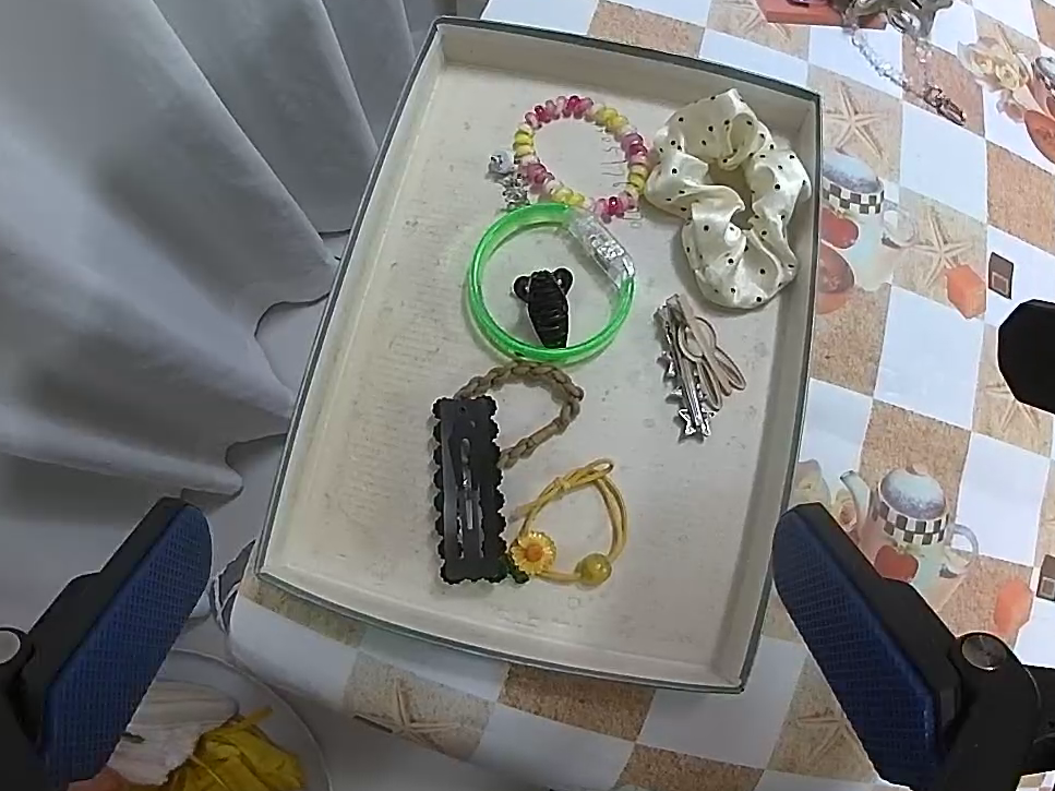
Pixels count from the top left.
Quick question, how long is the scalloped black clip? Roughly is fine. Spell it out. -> Eighty millimetres.
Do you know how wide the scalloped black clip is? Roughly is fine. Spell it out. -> Twenty-nine millimetres.
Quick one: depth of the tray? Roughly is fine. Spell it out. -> Two hundred seventy-three millimetres.
